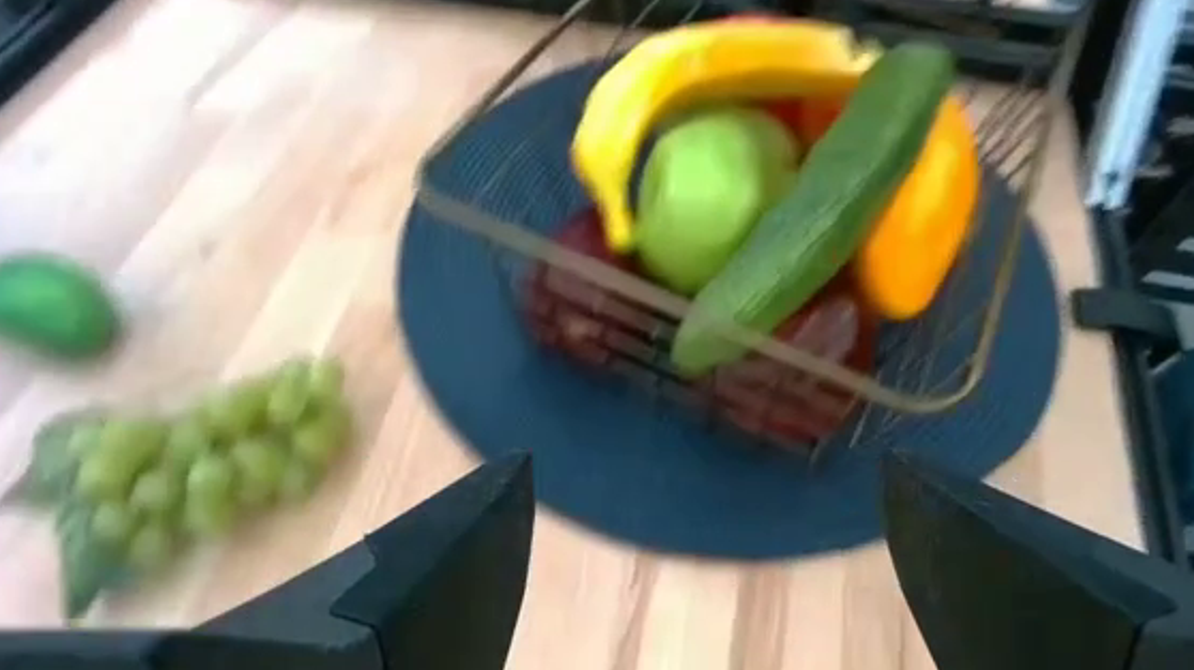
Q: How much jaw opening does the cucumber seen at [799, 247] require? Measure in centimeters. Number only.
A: 3.4
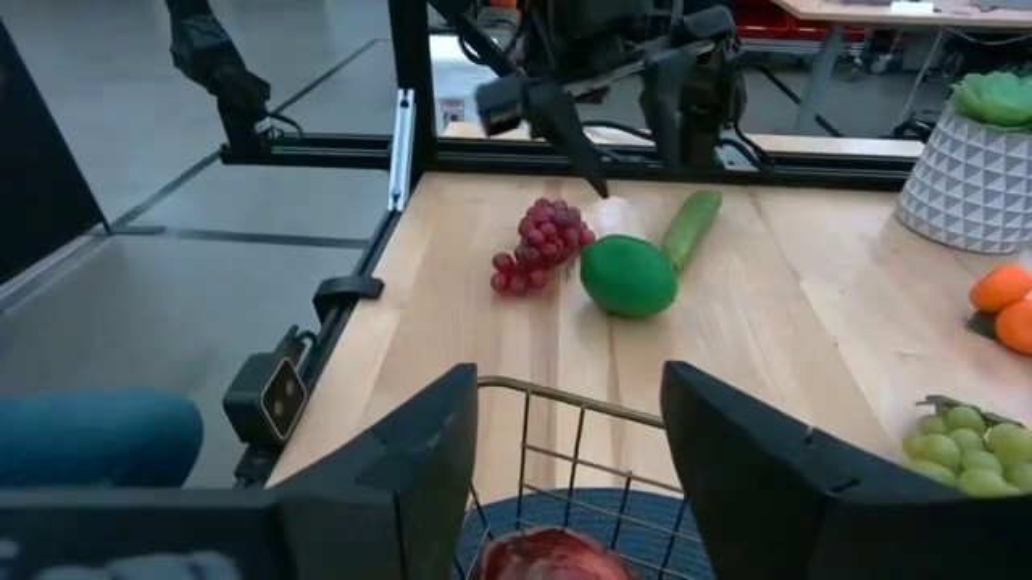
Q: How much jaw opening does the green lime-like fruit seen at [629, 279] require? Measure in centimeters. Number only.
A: 7.8
